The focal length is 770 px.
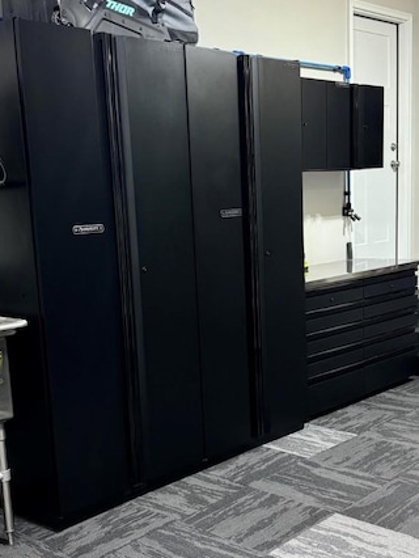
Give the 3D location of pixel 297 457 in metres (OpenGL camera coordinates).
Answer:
(0.44, -0.88, -3.75)

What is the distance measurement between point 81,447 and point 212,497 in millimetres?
641

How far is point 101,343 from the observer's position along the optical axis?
10.4 ft

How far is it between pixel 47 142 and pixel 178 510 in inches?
62.6

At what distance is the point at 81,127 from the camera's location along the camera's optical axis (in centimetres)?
307

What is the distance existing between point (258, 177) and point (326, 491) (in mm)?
1530

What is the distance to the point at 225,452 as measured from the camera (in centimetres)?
374

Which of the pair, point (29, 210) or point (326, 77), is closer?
point (29, 210)

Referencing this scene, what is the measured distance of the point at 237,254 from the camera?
3753 mm

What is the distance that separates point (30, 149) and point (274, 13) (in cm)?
254

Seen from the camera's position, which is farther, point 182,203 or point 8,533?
point 182,203

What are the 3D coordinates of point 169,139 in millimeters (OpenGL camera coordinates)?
(-174, 603, -3394)

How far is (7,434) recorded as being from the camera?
3207 millimetres

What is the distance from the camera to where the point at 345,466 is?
3.61 metres

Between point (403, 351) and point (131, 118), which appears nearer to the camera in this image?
point (131, 118)

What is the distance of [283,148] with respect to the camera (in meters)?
3.94

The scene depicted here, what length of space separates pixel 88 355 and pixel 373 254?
3305 mm

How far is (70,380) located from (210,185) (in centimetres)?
114

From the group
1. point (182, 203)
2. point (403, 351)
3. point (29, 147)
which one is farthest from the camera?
point (403, 351)

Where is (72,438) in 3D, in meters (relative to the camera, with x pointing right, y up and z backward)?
(-0.55, -0.64, -3.06)

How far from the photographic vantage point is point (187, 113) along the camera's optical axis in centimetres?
347

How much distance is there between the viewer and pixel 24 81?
2853 millimetres

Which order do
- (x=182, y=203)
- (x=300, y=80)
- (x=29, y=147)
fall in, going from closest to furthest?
(x=29, y=147)
(x=182, y=203)
(x=300, y=80)
